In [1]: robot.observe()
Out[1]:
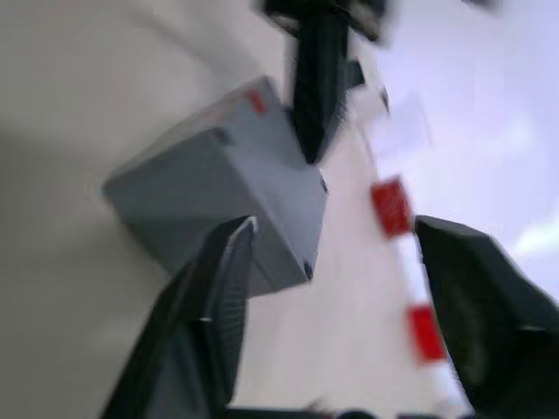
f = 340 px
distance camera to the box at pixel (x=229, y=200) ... 112 mm
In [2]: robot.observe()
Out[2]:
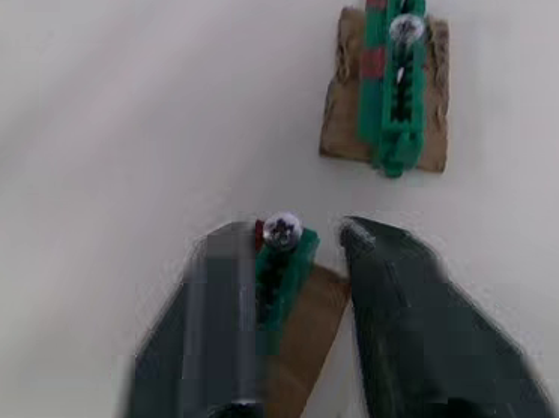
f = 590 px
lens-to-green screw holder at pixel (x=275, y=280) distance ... 100 mm
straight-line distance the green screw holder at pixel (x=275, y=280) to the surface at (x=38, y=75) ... 76 mm
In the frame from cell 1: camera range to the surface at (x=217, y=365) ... 66 mm
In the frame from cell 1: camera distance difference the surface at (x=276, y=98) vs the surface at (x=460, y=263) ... 93 mm
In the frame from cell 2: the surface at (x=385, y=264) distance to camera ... 85 mm
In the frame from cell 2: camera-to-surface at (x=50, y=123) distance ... 126 mm
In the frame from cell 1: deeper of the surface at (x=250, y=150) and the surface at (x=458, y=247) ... the surface at (x=250, y=150)
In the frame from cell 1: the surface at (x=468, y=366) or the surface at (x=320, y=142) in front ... the surface at (x=468, y=366)
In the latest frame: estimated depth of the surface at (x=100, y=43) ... 135 mm
